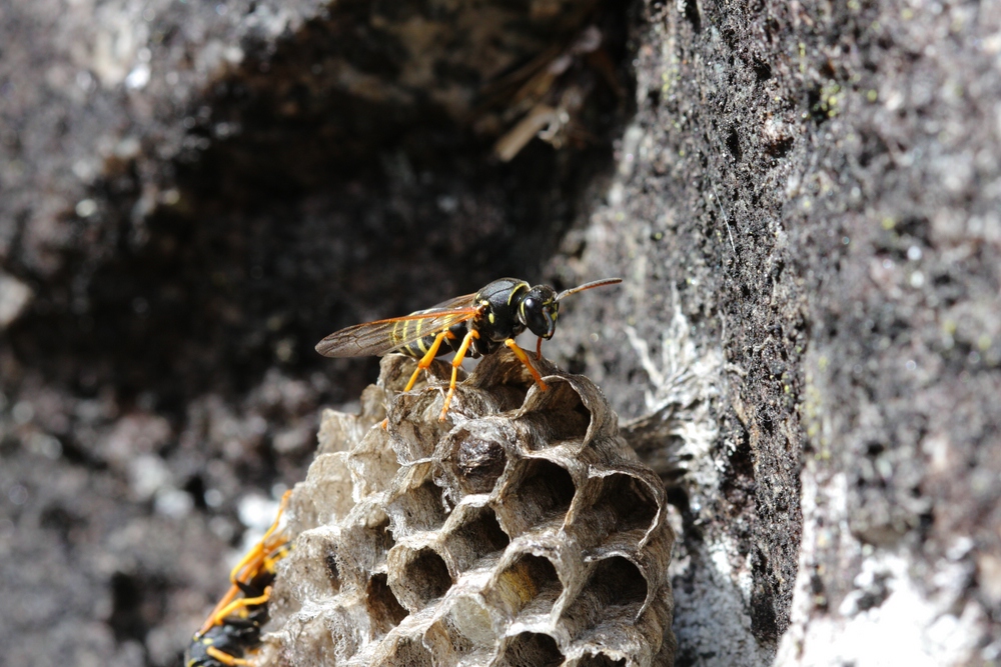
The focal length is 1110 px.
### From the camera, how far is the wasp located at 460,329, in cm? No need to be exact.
8 cm

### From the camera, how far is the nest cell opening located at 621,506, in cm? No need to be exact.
7 cm

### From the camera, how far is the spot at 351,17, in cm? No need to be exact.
9 cm

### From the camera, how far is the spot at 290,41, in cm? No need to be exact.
9 cm

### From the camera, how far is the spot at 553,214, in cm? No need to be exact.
10 cm

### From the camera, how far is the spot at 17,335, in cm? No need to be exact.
12 cm

